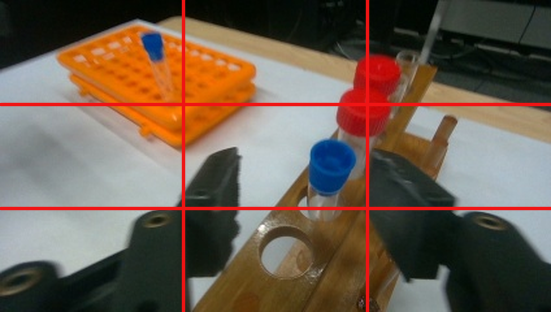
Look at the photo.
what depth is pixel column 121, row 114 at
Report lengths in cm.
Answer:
34.1
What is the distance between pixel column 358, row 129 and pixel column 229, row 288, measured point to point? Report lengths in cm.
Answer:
8.1
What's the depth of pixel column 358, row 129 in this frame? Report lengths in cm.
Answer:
11.4
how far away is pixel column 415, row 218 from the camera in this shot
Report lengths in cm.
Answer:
6.8
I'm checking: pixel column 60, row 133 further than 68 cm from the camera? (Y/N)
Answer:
N
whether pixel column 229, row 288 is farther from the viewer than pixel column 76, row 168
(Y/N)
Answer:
N
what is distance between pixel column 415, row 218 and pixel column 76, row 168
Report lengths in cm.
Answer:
31.4
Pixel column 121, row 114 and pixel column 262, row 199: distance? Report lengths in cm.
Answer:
21.9
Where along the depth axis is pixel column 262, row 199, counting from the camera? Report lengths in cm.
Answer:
24.4
